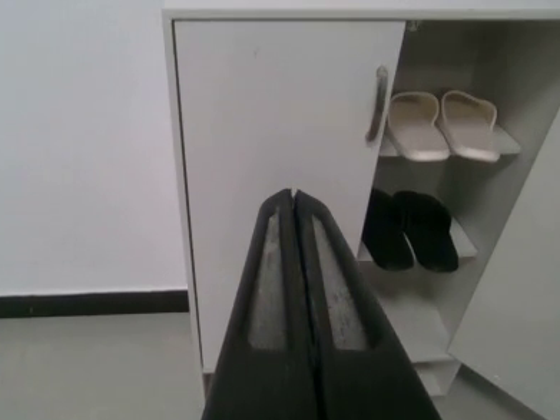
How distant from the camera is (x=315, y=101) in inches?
20.82

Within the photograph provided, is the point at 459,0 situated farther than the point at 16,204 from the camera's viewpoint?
No

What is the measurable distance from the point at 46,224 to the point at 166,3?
0.626m

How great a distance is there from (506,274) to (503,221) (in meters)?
0.083

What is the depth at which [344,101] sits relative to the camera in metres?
0.535

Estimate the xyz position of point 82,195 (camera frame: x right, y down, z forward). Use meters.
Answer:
(-0.380, -0.028, 0.882)

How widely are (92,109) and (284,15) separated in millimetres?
454

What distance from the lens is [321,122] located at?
547 mm

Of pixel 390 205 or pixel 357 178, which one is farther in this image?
pixel 390 205

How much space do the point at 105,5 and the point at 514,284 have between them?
0.756 metres

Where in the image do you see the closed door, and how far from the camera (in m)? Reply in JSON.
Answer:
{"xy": [278, 164], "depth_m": 0.571}

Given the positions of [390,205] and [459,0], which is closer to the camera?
[459,0]

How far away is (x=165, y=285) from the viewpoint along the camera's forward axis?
3.442 feet

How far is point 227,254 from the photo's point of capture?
0.647 metres

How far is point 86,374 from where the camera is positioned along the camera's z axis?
38.07 inches

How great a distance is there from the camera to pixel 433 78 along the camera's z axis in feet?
2.750

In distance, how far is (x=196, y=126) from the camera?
52.2cm

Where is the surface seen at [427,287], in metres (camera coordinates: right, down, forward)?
(0.314, 0.167, 1.021)
